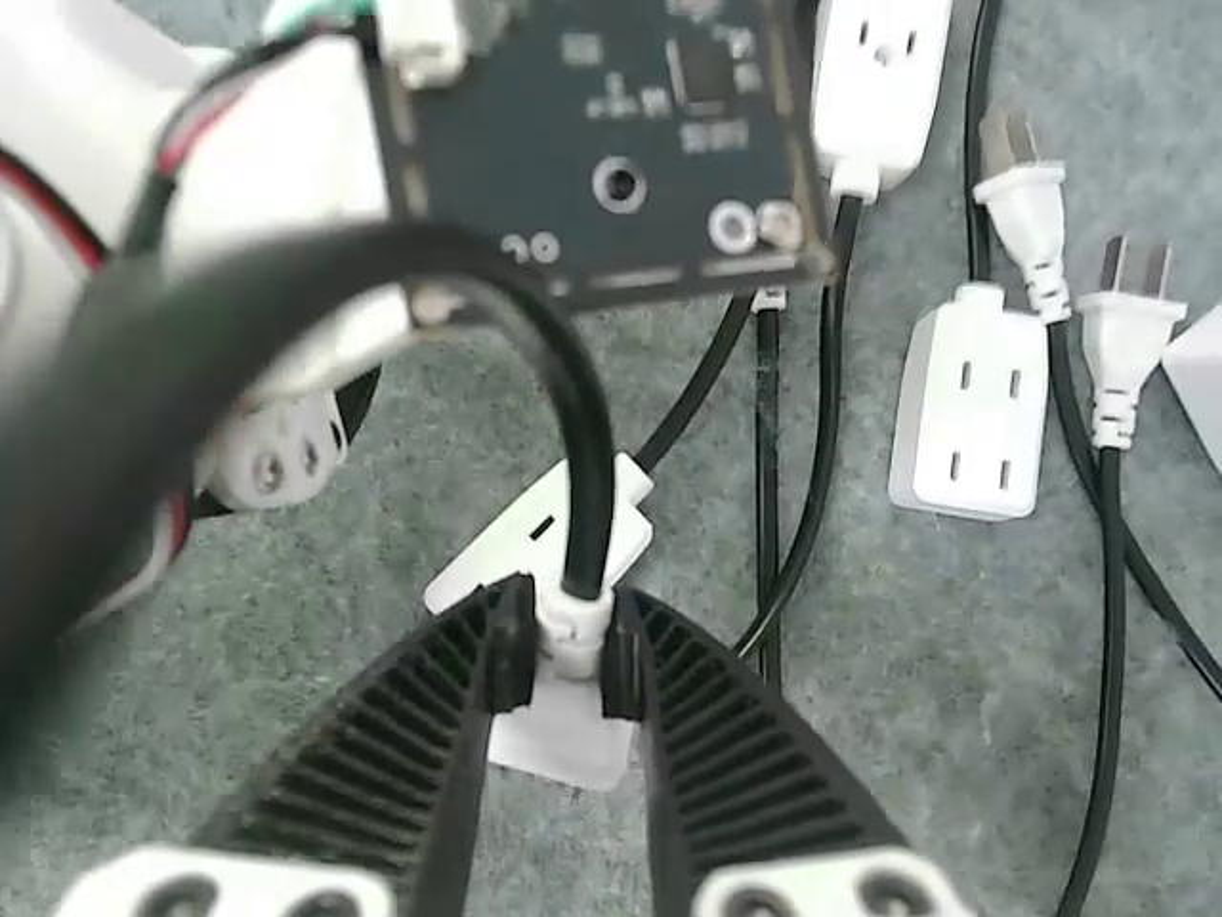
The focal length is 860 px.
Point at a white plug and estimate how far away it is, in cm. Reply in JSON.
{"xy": [974, 390], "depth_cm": 22.3}
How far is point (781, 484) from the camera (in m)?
0.231
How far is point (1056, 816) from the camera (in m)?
0.218
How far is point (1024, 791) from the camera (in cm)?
21.8
